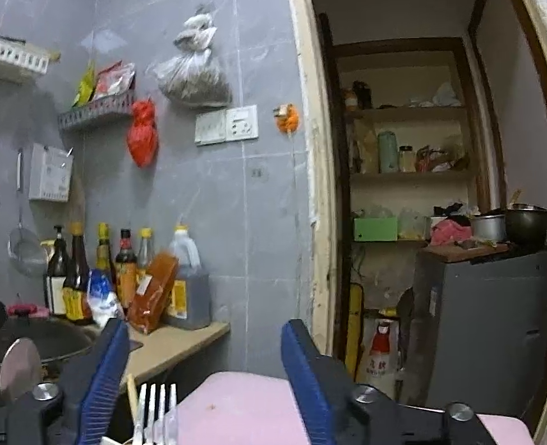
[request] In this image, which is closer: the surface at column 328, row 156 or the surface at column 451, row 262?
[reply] surface at column 328, row 156
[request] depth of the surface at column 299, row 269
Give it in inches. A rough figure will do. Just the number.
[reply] 32
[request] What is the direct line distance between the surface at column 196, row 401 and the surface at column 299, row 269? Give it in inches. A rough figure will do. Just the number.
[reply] 17
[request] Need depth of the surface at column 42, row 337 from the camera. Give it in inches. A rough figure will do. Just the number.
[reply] 20
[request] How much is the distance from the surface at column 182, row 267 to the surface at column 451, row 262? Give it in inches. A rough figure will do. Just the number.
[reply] 32
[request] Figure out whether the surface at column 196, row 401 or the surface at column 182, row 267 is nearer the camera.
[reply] surface at column 196, row 401
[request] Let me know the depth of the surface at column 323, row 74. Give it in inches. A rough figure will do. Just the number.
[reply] 32
